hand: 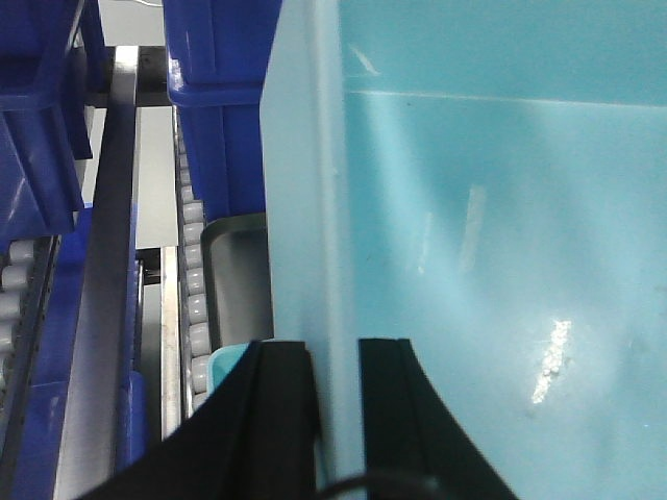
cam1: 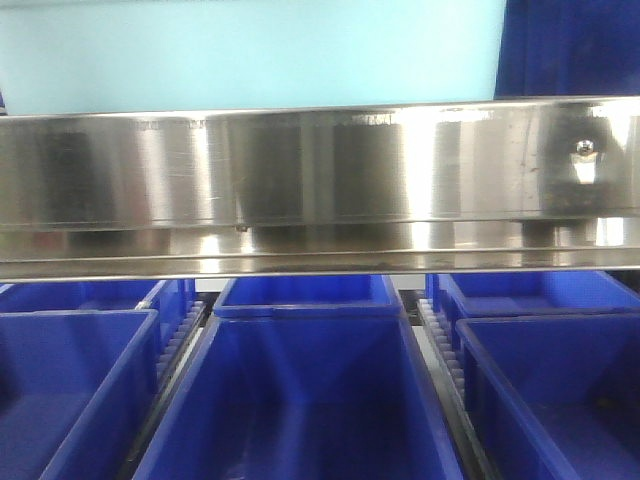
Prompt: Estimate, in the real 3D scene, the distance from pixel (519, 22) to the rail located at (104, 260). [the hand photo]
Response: 431 millimeters

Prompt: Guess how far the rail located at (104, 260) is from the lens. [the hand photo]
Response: 505 millimeters

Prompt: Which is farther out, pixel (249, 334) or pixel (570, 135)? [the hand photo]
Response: pixel (249, 334)

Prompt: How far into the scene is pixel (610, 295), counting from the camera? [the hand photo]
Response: 218 millimeters

